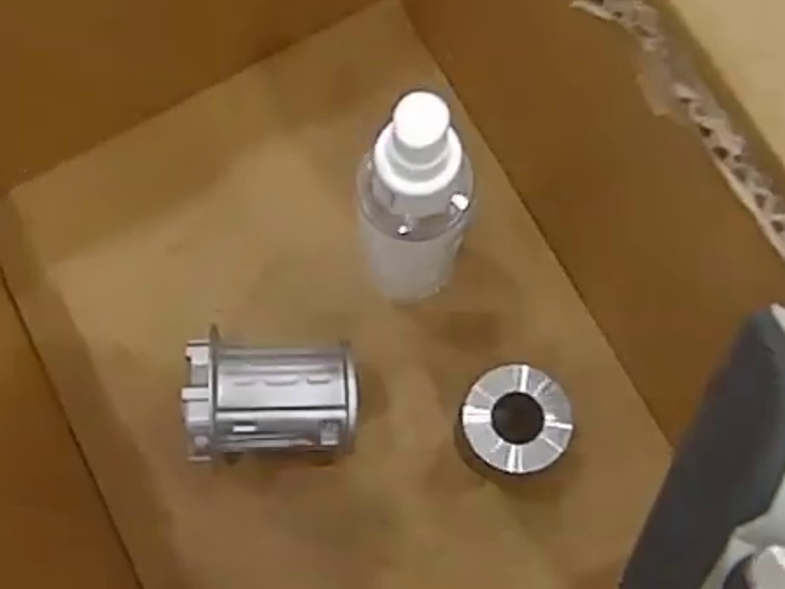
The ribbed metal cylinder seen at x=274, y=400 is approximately 3.9cm in width.
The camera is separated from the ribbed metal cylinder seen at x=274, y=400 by 31.0cm.
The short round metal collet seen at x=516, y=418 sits 31.3cm from the camera.
